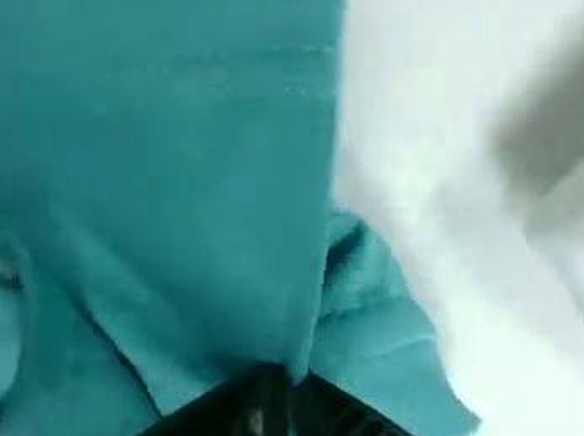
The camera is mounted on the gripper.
Let me check the distance from the teal shirt @ [109, 201] to the surface at [293, 183]. Tell me briefly.
Somewhere around 1.4 in.
What distance separates the surface at [518, 389] from the surface at [131, 196]? Tell me briefly.
Straight line: 3.4 in.
Find the depth of the teal shirt @ [109, 201]. Tell me briefly.
About 5.6 in.
Depth reading at the surface at [518, 389]? Answer in a sentence.
It's about 6.1 in away.
Estimate the camera's range to the surface at [227, 41]. Tell me briefly.
5.2 in or so.
Give the depth of the surface at [346, 161] relative to the camera. Answer in a sentence.
Its depth is about 5.5 in.
